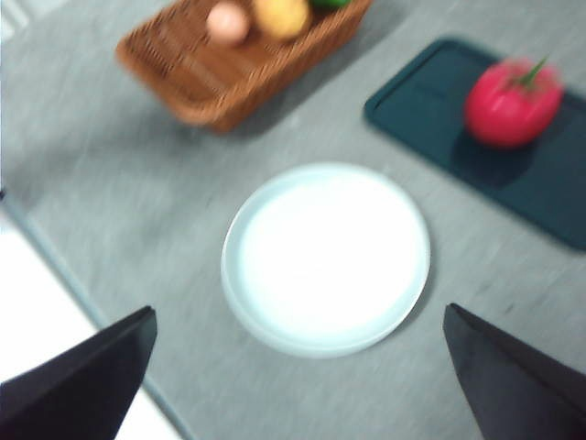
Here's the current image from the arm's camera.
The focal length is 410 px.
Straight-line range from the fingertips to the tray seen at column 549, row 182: 35.4 centimeters.
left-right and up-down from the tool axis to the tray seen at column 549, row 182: Right 23.1 centimeters, then down 3.6 centimeters.
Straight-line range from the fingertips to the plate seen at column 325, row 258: 26.3 centimeters.
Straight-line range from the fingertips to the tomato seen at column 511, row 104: 32.6 centimeters.
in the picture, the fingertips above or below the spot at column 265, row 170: Below.
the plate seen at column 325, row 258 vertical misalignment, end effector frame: Down 10.2 centimeters.
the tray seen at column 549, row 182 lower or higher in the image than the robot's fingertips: Higher.
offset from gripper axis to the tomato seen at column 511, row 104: Right 18.3 centimeters, then up 3.5 centimeters.
